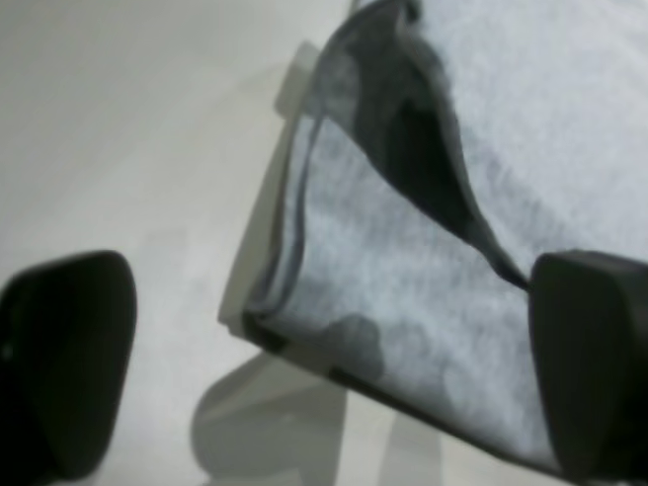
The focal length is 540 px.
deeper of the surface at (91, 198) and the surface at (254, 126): surface at (254, 126)
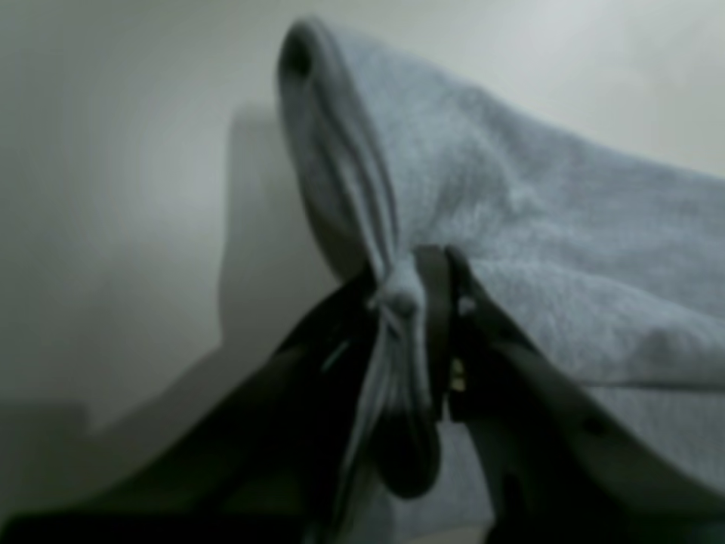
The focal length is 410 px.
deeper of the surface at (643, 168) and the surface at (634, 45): surface at (634, 45)
